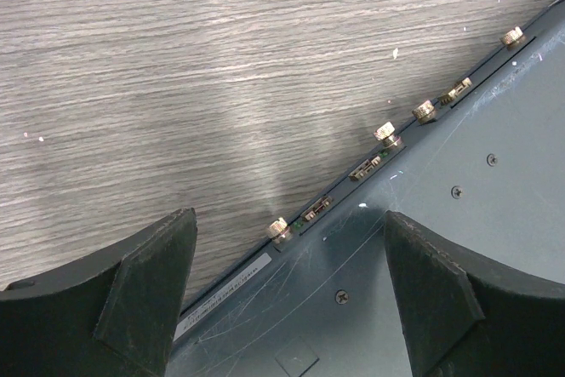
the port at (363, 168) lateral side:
right
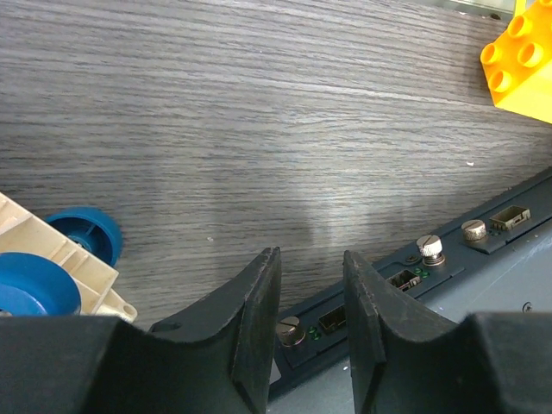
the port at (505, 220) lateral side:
right
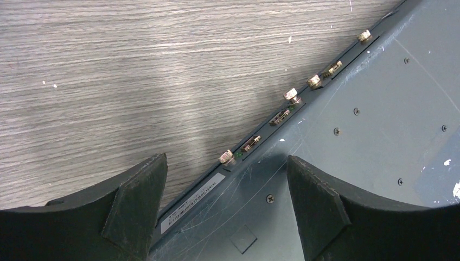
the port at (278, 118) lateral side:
right
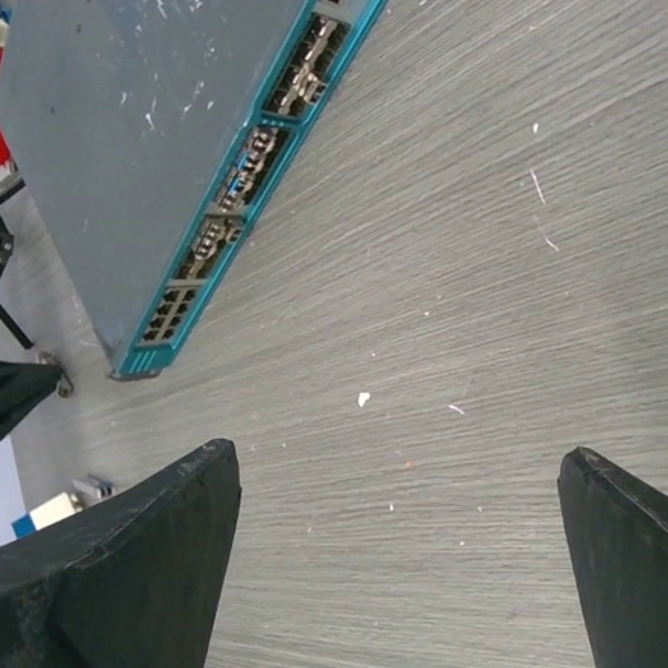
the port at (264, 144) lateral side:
left
